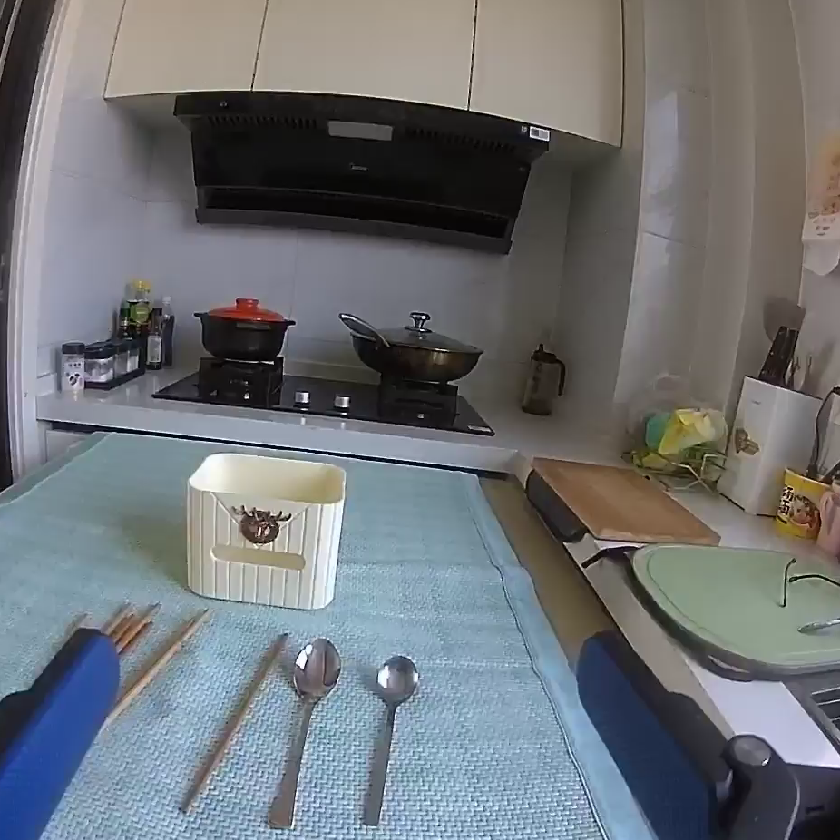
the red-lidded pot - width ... 208mm
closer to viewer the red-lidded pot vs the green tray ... the green tray
